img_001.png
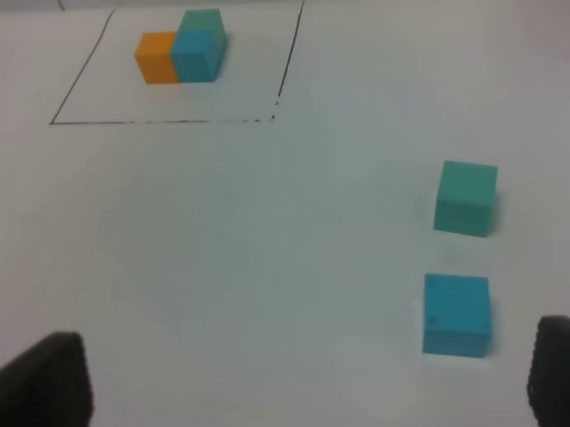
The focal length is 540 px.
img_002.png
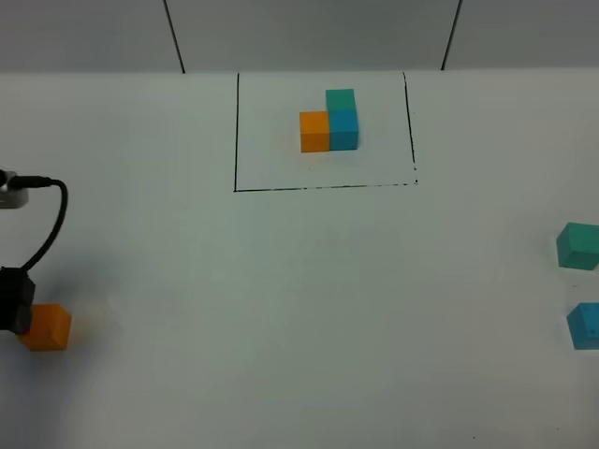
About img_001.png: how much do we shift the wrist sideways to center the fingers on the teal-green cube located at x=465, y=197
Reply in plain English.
Relative to the jaws, the side-to-side position of the teal-green cube located at x=465, y=197 is 13.0 centimeters right.
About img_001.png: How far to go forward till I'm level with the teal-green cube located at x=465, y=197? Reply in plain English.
Moving straight along its axis, the tool tip reaches the level of the teal-green cube located at x=465, y=197 after 25.4 centimeters.
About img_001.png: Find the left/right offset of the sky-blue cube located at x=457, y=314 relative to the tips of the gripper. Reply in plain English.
The side-to-side move that centers the gripper on the sky-blue cube located at x=457, y=314 is 10.8 centimeters right.
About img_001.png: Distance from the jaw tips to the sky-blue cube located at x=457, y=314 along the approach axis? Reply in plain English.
The sky-blue cube located at x=457, y=314 lies ahead of the gripper tips, along the gripper axis, by 18.4 centimeters.
